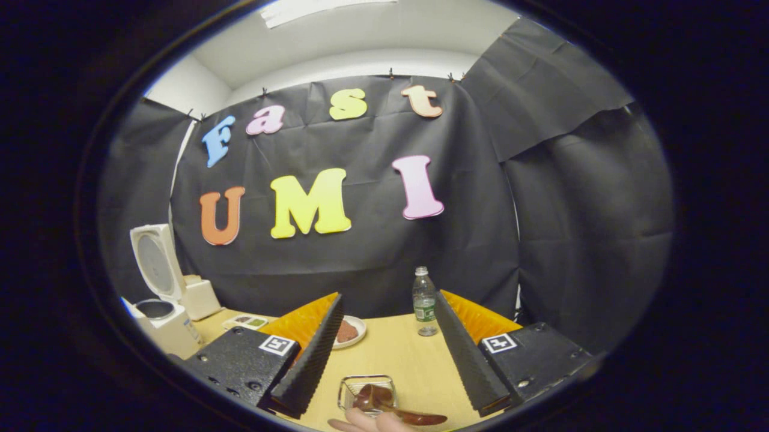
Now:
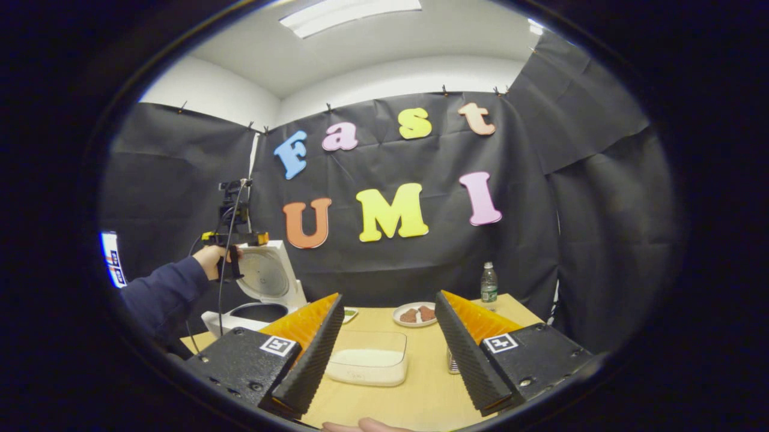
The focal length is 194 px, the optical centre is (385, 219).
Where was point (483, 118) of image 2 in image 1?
[430, 100]
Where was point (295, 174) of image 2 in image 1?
[216, 161]
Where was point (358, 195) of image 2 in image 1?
[273, 183]
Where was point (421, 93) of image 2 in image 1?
[364, 75]
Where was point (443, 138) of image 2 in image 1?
[379, 119]
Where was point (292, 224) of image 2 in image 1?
[207, 217]
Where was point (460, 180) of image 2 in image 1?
[393, 164]
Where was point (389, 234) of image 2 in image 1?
[304, 229]
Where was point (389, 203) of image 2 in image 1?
[306, 191]
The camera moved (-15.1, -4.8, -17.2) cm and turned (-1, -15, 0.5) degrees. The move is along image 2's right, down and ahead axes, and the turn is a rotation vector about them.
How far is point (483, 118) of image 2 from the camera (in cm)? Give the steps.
Same point in image 1: (430, 100)
Lens distortion: too large to triangulate
Estimated depth ≈ 92.9 cm
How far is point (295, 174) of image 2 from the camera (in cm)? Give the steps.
Same point in image 1: (216, 161)
Lens distortion: too large to triangulate
Estimated depth ≈ 108.0 cm
